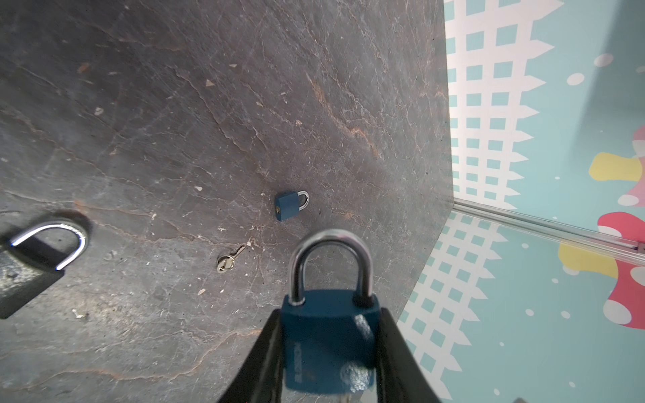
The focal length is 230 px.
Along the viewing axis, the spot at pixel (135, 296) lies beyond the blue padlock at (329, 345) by 8.4 cm.
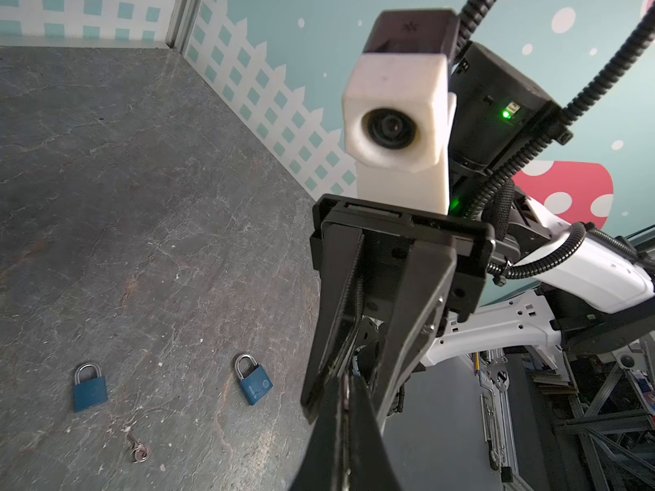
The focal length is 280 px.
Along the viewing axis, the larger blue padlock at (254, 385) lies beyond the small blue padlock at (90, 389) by 9.4 cm.
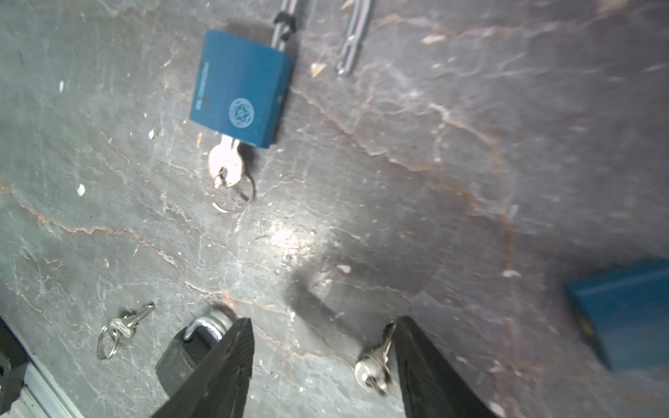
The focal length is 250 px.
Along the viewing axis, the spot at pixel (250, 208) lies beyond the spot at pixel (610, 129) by 4.1 cm.
